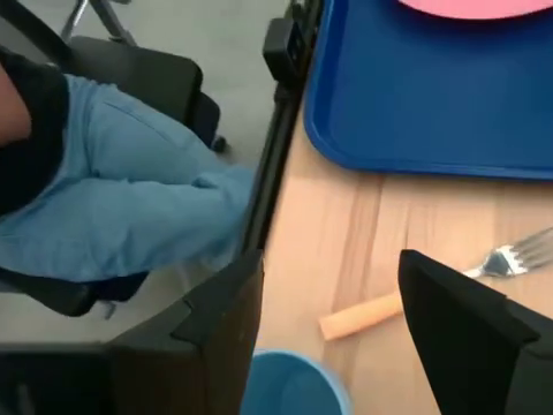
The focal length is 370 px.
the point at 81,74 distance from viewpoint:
35.8 inches
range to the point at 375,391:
10.8 inches
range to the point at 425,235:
12.0 inches
